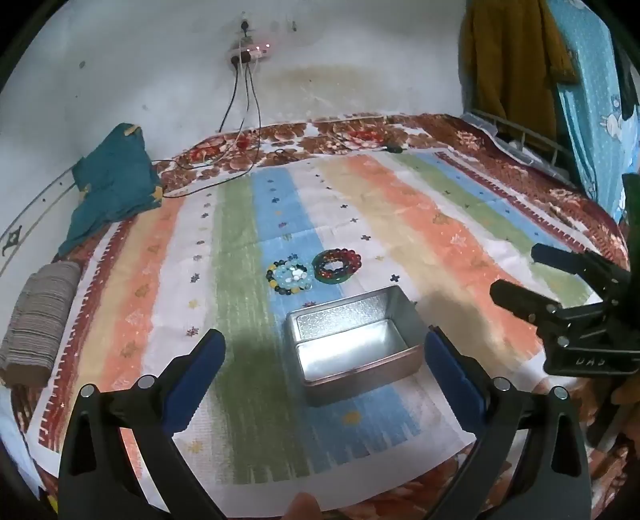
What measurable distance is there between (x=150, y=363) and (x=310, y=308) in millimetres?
261

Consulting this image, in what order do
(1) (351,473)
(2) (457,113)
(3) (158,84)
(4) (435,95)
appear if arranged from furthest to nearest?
(2) (457,113), (4) (435,95), (3) (158,84), (1) (351,473)

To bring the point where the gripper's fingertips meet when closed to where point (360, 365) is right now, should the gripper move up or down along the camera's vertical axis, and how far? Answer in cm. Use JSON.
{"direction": "down", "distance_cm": 9.0}

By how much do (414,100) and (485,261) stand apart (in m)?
1.055

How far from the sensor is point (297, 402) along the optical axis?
0.819 ft

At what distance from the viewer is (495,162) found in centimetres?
83.2

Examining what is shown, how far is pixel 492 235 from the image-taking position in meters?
0.466

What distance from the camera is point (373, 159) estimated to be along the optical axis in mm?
787

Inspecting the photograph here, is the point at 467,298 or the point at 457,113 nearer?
the point at 467,298

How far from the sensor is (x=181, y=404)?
66mm

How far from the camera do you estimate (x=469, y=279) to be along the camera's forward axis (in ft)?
1.237

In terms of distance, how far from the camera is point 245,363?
28.7cm

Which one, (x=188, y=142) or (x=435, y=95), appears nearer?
(x=188, y=142)

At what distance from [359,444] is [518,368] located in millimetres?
240

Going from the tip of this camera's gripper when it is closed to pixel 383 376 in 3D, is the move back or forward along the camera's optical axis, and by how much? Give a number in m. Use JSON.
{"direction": "forward", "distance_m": 0.109}

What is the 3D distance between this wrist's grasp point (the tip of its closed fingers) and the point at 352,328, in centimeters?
20.1

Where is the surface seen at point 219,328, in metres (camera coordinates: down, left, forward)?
(0.094, 0.153, 0.328)

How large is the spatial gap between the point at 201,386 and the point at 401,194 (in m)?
0.618

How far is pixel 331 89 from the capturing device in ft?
3.001

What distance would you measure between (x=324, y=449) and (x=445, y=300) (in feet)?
0.895

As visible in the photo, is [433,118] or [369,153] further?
[433,118]

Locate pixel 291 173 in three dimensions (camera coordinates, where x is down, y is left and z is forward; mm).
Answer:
(-285, 104, 729)

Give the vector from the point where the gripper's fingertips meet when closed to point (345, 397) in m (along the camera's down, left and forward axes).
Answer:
(0.115, -0.023, 0.116)

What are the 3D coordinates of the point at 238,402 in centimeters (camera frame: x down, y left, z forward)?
(16.4, 10.2, 24.6)

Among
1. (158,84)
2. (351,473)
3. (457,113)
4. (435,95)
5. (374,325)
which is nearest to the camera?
(351,473)

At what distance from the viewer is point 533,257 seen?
0.177 metres
